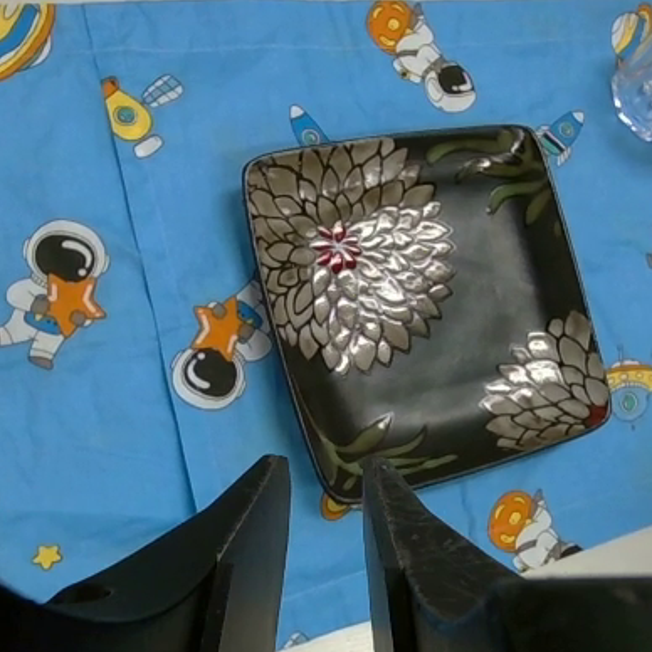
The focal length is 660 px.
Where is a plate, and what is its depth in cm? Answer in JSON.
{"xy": [419, 271], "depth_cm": 38.4}
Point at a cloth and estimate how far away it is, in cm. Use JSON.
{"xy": [46, 157], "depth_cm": 33.6}
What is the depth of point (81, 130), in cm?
34.2
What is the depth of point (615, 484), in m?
0.421
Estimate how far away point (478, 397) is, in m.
0.385
